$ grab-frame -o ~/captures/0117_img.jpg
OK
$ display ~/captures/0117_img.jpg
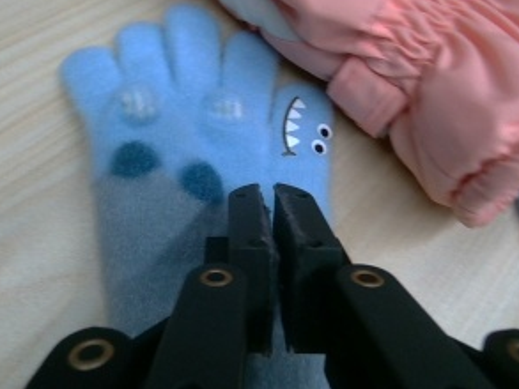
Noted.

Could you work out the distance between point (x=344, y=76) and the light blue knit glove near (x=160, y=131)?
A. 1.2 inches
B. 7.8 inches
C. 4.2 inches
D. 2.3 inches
D
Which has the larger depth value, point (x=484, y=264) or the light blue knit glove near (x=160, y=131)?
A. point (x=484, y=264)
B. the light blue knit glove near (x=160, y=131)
A
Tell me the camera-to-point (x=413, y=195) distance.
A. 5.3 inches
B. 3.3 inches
A
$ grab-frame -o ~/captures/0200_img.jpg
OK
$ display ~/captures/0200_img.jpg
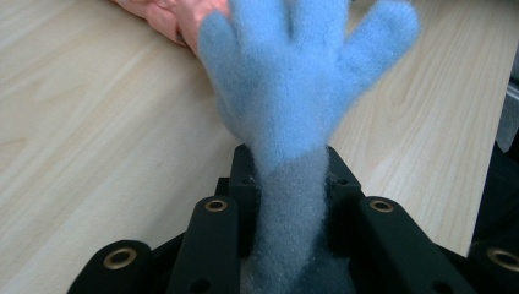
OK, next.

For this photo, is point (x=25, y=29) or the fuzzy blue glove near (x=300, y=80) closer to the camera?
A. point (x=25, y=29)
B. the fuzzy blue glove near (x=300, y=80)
B
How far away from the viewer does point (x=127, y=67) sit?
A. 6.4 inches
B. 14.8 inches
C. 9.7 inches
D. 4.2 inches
A
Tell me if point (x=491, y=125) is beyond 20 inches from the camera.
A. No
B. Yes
A
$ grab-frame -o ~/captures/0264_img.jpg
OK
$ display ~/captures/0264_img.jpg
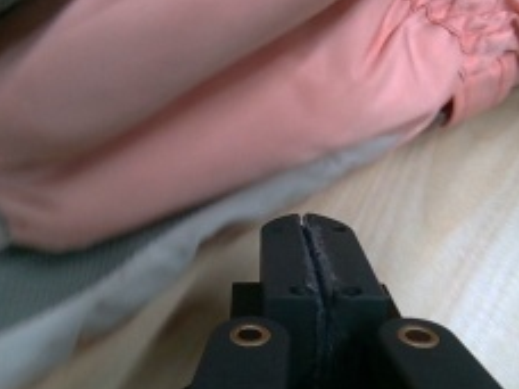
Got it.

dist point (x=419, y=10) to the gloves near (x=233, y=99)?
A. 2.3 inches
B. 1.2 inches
A
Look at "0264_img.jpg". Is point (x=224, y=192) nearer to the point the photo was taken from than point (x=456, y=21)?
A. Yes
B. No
A
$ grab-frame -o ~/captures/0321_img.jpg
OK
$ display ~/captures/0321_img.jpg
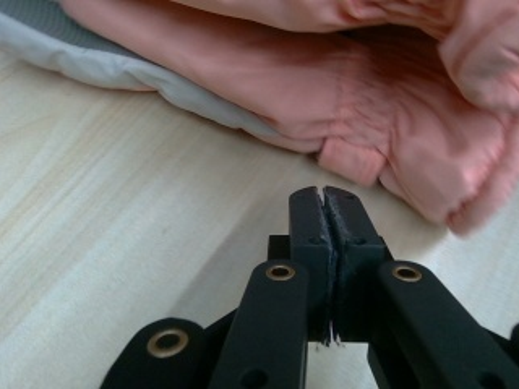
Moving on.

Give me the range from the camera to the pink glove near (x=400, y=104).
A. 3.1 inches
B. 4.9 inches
B
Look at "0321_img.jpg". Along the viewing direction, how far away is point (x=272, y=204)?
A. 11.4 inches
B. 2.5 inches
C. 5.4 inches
C
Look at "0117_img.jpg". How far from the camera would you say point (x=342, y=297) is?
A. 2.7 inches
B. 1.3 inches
A
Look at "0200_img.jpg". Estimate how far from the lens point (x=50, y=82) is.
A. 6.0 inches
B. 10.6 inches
A
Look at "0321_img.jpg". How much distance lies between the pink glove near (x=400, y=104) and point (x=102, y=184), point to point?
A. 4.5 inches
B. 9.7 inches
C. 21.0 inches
A
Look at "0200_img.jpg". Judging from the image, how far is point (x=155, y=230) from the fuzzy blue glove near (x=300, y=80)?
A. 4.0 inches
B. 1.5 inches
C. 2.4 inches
A
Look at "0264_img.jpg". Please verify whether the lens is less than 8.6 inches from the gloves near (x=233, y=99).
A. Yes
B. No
A
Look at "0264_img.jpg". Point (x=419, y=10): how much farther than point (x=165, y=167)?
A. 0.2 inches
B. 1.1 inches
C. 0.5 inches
B
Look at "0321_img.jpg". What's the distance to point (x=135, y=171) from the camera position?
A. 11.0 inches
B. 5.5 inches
B
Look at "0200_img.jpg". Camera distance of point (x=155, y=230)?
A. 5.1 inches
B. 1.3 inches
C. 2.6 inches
A
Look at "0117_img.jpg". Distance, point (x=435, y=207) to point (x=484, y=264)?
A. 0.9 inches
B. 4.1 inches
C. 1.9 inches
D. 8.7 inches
A
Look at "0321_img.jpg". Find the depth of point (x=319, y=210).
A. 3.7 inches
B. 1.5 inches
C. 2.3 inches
A
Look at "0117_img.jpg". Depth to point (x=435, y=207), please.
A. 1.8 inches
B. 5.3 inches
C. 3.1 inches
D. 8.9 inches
B
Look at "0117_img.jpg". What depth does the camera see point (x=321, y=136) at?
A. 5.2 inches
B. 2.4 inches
A
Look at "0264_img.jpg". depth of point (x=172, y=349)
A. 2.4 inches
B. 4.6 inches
B
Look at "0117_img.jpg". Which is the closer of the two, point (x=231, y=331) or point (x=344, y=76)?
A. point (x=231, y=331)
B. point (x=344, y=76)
A
